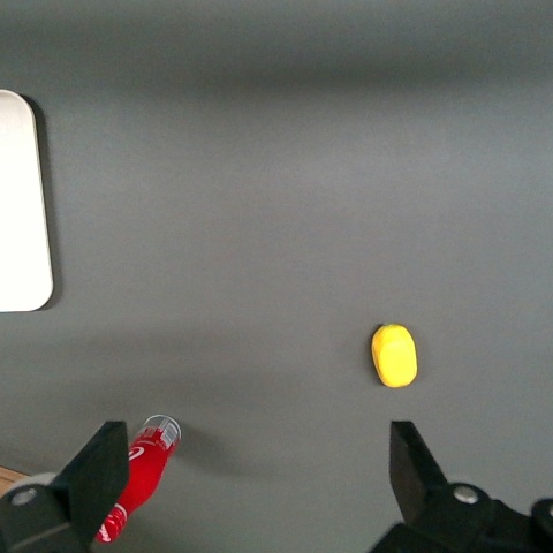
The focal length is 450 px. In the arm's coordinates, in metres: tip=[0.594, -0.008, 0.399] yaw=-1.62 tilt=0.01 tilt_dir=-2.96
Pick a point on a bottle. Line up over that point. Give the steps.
Bottle: pixel (152, 448)
Going straight down, the gripper lands at: (275, 275)
Offset right in the picture ≈ -0.148 m
Offset up in the picture ≈ -0.198 m
Picture right, in the arm's axes = (cos(yaw), sin(yaw)) = (cos(-1.62), sin(-1.62)) = (-0.049, -0.999)
Picture up, in the arm's axes = (-sin(yaw), cos(yaw)) = (0.999, -0.049)
Move = offset right * picture right + offset up * picture up = -0.148 * (-0.049, -0.999) + (-0.198) * (0.999, -0.049) = (-0.191, 0.158) m
Goal = tip + move = (0.594, -0.008) + (-0.191, 0.158) = (0.403, 0.150) m
Distance to move = sqrt((-0.191)^2 + 0.158^2) = 0.248 m
Already lined up (within 0.02 m)? 0.248 >= 0.02, so no
